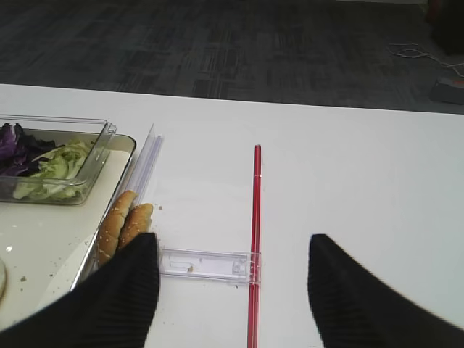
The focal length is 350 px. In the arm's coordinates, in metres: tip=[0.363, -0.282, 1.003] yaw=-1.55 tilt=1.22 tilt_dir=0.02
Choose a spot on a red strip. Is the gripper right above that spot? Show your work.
Red strip: at (254, 302)
Spot straight below the gripper: below the image
Error right in the image ≈ 0.020 m
Error up in the image ≈ 0.117 m
Image right, in the arm's axes = (cos(yaw), sin(yaw)) = (cos(-1.55), sin(-1.55)) = (0.021, -1.000)
Image up, in the arm's axes = (-sin(yaw), cos(yaw)) = (1.000, 0.021)
Move = error right * image right + error up * image up = 0.020 * (0.021, -1.000) + 0.117 * (1.000, 0.021) = (0.117, -0.018) m
New position = tip + move = (0.363, -0.282) + (0.117, -0.018) = (0.480, -0.300) m
Length of the move = sqrt(0.117^2 + (-0.018)^2) = 0.118 m
Lined up (within 0.02 m)? 0.118 >= 0.02, so no
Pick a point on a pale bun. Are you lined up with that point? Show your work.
Pale bun: at (113, 222)
Spot straight below the gripper: below the image
Error right in the image ≈ -0.116 m
Error up in the image ≈ 0.151 m
Image right, in the arm's axes = (cos(yaw), sin(yaw)) = (cos(-1.55), sin(-1.55)) = (0.021, -1.000)
Image up, in the arm's axes = (-sin(yaw), cos(yaw)) = (1.000, 0.021)
Move = error right * image right + error up * image up = -0.116 * (0.021, -1.000) + 0.151 * (1.000, 0.021) = (0.149, 0.119) m
New position = tip + move = (0.363, -0.282) + (0.149, 0.119) = (0.512, -0.163) m
Length of the move = sqrt(0.149^2 + 0.119^2) = 0.191 m
Lined up (within 0.02 m)? 0.191 >= 0.02, so no
